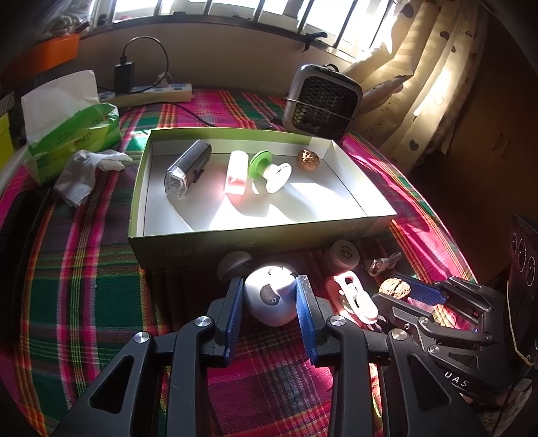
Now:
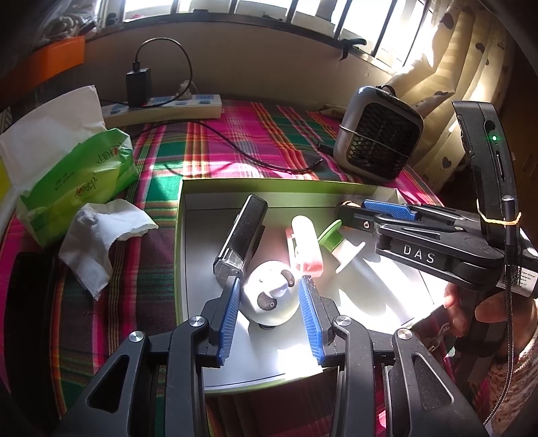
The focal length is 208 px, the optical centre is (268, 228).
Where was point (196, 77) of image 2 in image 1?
[171, 68]
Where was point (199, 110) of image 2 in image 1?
[173, 95]
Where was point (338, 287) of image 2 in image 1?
[270, 203]
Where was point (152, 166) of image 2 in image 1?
[132, 132]
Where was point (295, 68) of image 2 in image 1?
[260, 61]
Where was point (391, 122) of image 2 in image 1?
[329, 91]
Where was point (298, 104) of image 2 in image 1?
[263, 92]
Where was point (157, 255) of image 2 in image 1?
[129, 181]
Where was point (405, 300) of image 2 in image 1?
hidden
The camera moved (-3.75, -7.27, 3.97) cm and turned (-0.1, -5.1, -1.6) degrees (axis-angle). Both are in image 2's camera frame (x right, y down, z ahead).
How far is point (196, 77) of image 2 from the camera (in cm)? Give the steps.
In image 1: (171, 68)
Lens distortion: too large to triangulate
Estimated depth ≈ 37.0 cm
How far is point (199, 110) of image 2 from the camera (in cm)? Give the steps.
In image 1: (173, 95)
Lens distortion: too large to triangulate
Estimated depth ≈ 28.9 cm
